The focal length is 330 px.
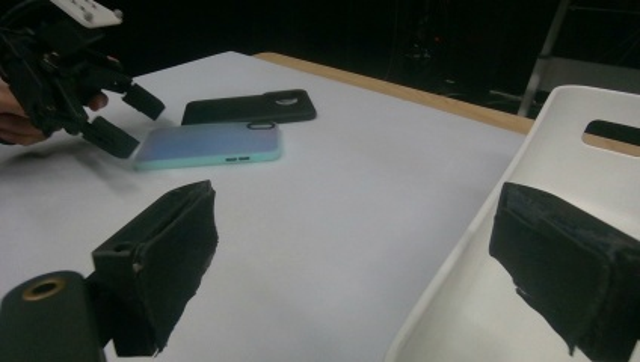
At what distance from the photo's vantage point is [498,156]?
1.116ft

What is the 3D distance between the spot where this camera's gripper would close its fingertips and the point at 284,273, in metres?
0.130

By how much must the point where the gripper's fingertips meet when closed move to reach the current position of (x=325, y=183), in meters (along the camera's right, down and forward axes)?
(-0.003, -0.004, 0.194)

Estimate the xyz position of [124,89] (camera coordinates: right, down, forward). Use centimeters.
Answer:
(-20.9, -9.7, 35.0)

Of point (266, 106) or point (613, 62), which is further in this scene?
point (613, 62)

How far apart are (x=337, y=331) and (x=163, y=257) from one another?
15.0cm

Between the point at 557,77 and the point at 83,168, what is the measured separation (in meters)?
1.727

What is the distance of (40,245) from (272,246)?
7.01 inches

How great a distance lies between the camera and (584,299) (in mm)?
63

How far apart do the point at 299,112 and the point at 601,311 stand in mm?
373

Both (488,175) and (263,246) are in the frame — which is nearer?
(263,246)

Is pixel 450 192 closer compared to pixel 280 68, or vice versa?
pixel 450 192

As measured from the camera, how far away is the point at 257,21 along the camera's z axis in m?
1.490

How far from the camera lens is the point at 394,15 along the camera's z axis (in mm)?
1425

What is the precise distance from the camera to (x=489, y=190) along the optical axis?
0.294 meters

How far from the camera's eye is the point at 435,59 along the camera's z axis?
1.945 meters

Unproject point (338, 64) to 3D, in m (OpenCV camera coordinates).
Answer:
(0.097, -0.574, 1.619)

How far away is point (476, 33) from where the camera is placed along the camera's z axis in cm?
165.4

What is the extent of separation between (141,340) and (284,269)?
0.542 feet

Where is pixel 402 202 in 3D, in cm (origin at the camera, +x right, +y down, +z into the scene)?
(7.1, 1.9, 28.3)

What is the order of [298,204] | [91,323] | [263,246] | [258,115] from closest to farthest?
[91,323]
[263,246]
[298,204]
[258,115]

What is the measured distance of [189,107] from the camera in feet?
1.390

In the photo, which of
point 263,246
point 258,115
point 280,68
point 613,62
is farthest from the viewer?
point 613,62

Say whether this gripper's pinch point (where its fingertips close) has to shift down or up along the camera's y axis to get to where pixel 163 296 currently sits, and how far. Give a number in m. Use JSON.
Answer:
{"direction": "down", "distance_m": 0.018}

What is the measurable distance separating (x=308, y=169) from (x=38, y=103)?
22.6 cm

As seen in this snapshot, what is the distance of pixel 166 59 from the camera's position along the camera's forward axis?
1145mm

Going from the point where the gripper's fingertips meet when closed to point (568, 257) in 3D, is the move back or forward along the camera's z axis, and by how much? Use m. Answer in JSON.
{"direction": "back", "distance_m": 0.046}
